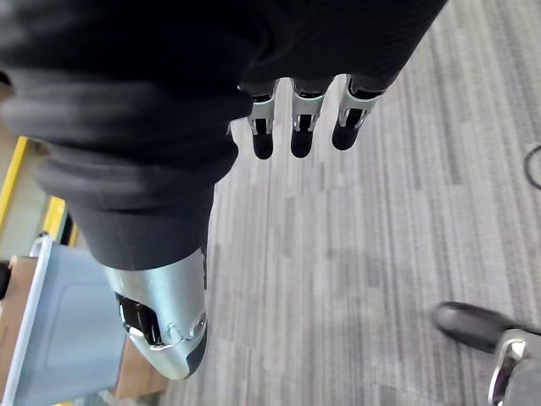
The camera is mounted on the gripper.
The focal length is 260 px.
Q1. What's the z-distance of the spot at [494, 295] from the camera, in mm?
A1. The spot at [494, 295] sits about 462 mm away.

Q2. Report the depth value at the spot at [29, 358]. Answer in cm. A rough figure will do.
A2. Close to 70 cm.

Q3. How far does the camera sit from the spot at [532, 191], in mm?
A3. I'd estimate 469 mm.

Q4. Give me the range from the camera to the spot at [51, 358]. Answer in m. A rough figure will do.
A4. That's 0.74 m.

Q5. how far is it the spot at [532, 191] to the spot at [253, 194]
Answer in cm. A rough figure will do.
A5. I'd say 72 cm.

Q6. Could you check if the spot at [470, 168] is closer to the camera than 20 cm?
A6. No.

